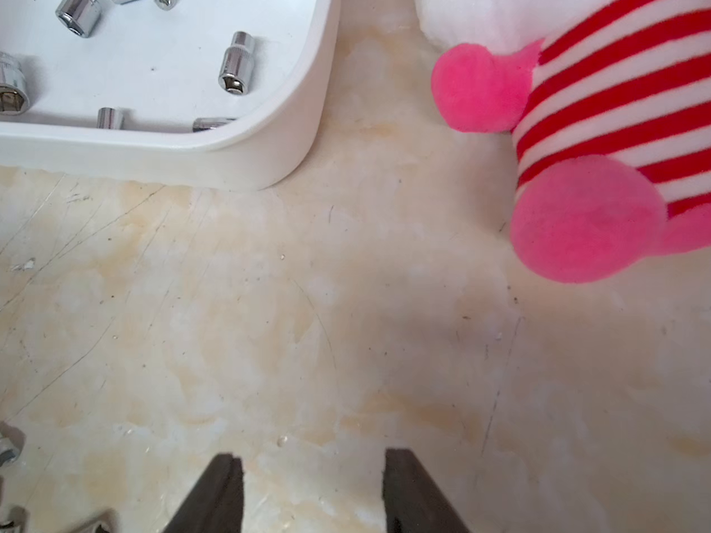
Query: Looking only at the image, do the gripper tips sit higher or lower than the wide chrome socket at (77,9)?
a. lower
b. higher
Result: a
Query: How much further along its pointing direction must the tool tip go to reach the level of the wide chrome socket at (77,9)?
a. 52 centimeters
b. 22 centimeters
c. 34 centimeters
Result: b
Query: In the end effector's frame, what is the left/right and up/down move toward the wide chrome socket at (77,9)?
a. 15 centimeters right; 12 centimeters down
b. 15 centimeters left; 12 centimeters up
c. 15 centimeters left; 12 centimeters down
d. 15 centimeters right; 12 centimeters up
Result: b
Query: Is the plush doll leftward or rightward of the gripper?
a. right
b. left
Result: a
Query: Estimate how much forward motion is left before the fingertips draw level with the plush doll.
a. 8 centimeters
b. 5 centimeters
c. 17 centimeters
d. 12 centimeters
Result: a
